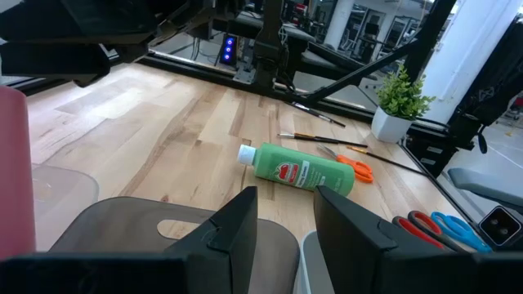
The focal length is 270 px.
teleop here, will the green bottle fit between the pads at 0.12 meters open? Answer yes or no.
Yes.
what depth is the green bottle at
Approximately 0.354 meters.
